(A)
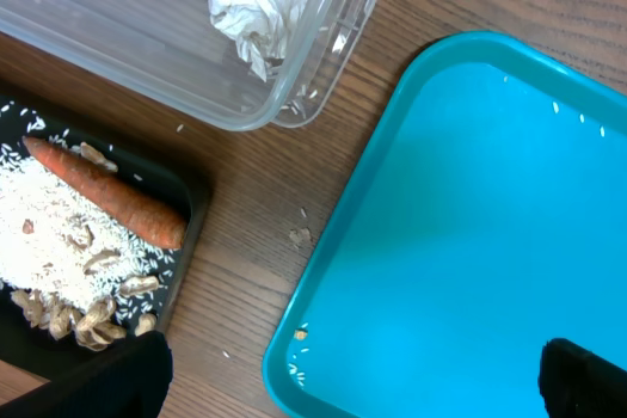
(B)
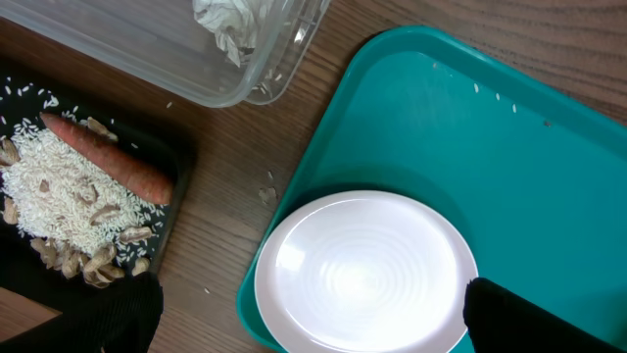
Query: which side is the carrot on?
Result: Left.
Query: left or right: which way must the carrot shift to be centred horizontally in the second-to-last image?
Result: Right.
